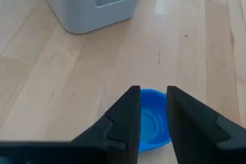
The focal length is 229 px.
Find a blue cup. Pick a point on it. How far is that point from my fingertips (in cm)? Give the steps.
Where the fingertips would meet: at (150, 102), depth: about 10.9 cm
Blue cup: at (148, 121), depth: about 26.8 cm
Forward = object depth - fingertip depth = 26.8 - 10.9 = 15.9 cm
Right of the fingertips: about 1.3 cm
Down from the fingertips: about 4.9 cm
Total distance = sqrt(forward^2 + right^2 + down^2) = sqrt(15.9^2 + 1.3^2 + 4.9^2) = 16.7 cm
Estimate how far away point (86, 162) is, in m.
0.033
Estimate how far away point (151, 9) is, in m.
0.401
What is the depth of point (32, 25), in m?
0.331
